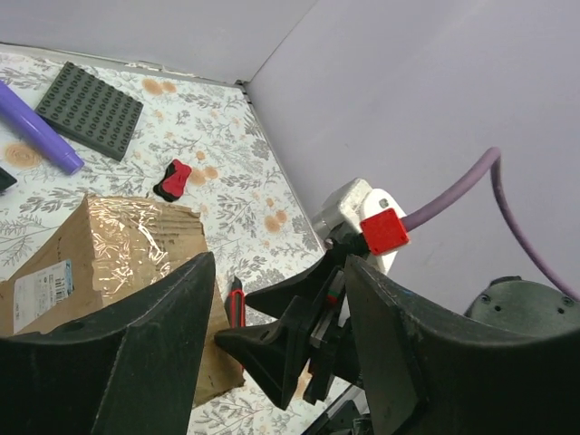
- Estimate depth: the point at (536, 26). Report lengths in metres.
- 0.537 m.
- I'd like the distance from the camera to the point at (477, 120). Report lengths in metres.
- Close to 0.609 m.
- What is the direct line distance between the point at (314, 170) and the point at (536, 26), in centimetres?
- 47.2 cm
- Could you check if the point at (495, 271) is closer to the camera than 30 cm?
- no
